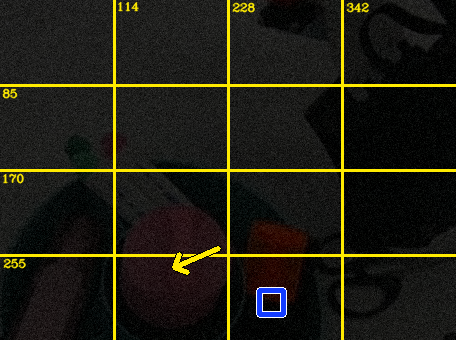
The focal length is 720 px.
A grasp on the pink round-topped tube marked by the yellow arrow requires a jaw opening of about 41 mm.
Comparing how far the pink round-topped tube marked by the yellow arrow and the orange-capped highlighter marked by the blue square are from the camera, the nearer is the pink round-topped tube.
